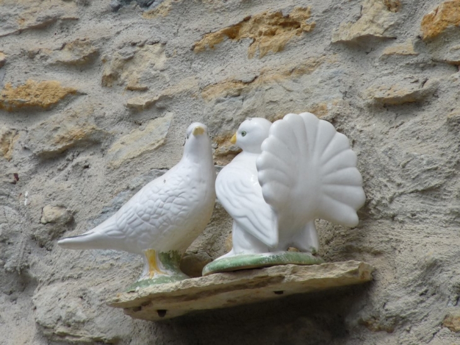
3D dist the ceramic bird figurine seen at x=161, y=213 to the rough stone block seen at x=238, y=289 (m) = 0.21
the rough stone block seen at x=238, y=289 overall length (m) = 0.43
